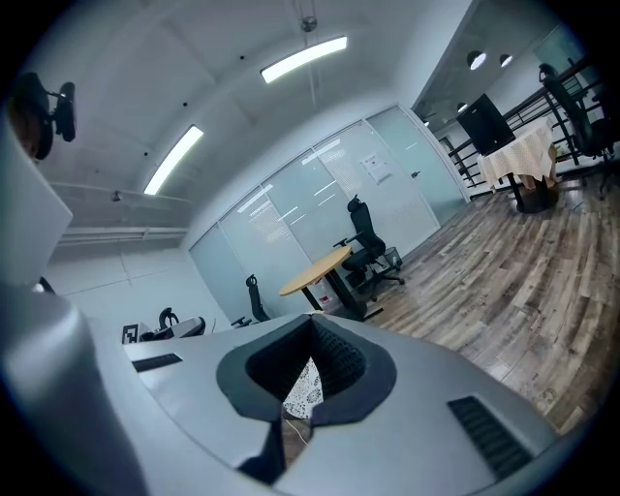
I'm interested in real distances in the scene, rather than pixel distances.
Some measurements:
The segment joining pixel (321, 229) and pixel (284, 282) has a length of 1.1 m.
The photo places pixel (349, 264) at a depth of 1.9 m.
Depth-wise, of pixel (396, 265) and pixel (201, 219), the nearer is pixel (396, 265).
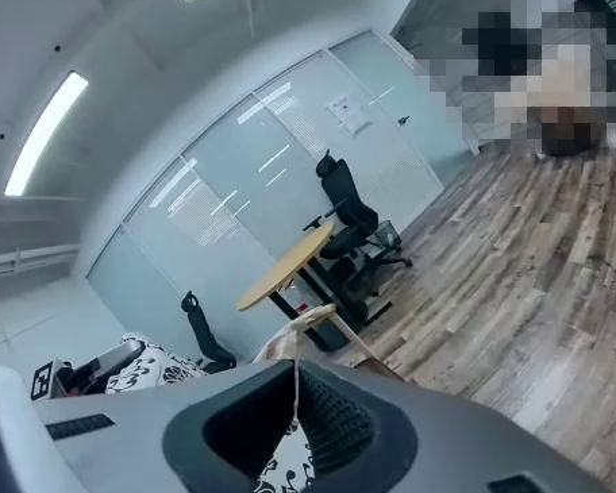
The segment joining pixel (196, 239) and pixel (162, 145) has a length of 1.2 m.
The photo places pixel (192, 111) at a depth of 2.0 m.
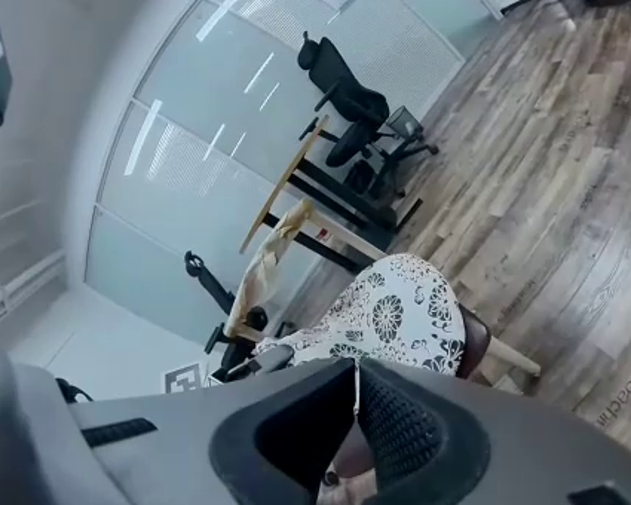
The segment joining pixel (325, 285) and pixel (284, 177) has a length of 1.2 m.
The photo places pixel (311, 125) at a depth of 1.7 m.
